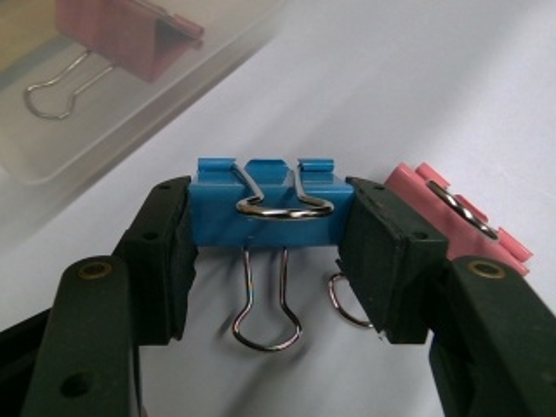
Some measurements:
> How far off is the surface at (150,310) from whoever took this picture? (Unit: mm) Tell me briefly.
Roughly 72 mm from the viewpoint.
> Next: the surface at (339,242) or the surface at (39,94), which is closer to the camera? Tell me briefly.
The surface at (339,242), by the look of it.
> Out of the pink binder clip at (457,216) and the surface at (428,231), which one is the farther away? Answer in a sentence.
The pink binder clip at (457,216), it's more distant.
